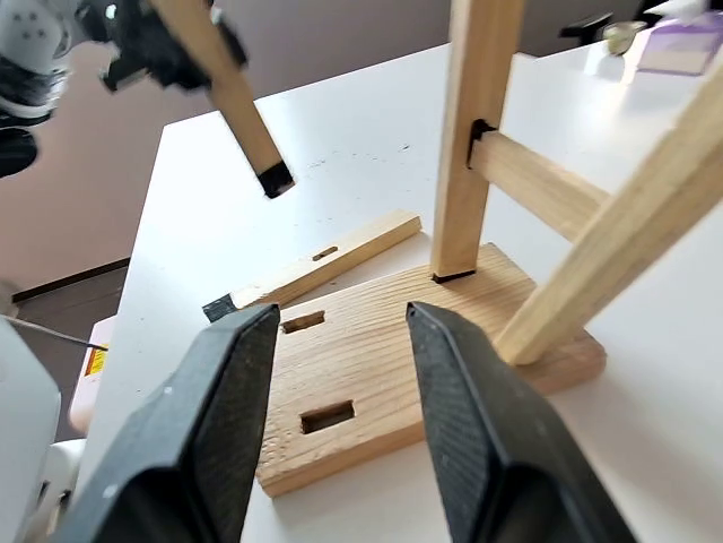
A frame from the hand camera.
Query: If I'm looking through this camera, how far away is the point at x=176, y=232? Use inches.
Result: 18.3in
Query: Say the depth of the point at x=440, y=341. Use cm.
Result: 7.4cm
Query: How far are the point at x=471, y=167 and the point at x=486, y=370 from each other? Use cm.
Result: 18.9cm
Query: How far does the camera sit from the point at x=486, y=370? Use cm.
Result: 6.4cm
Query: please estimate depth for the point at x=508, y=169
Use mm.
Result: 193mm
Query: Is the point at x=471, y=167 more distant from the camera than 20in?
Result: no
